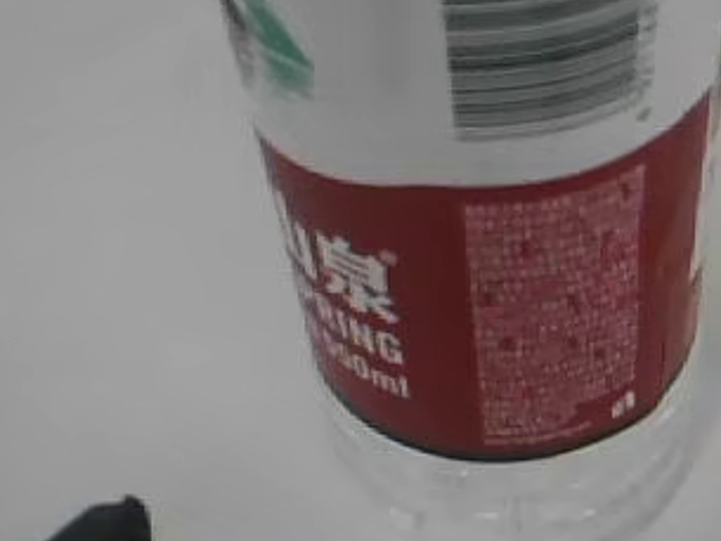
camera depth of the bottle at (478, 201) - 5.0 in
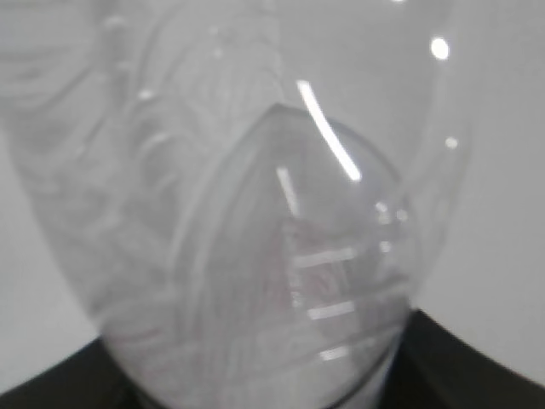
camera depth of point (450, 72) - 14.4 in
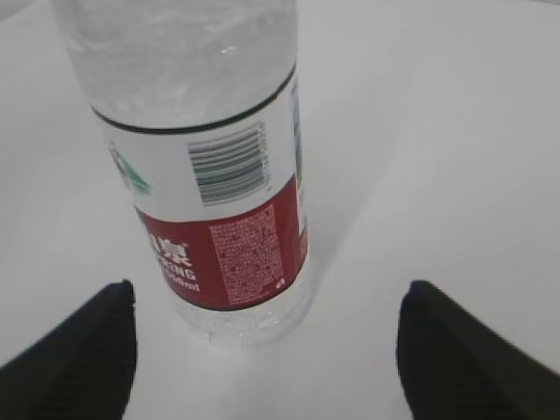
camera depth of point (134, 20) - 4.6 in
